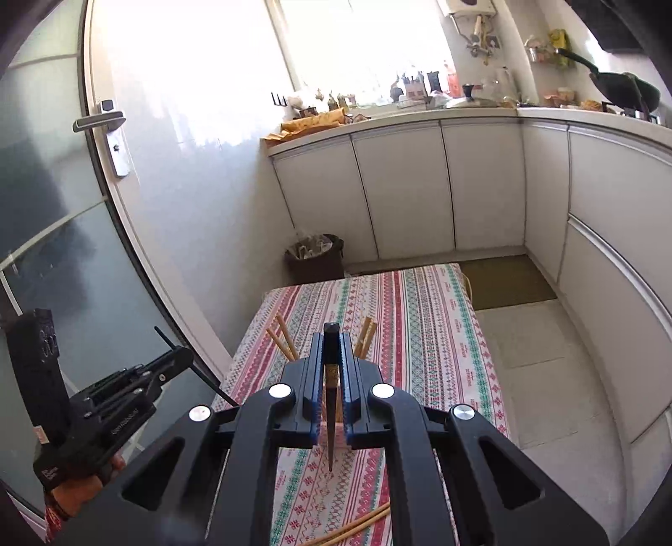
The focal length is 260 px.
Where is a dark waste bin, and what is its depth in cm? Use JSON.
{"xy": [320, 268], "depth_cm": 111.9}
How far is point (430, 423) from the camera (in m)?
0.069
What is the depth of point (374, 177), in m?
1.096
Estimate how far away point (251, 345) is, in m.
0.650
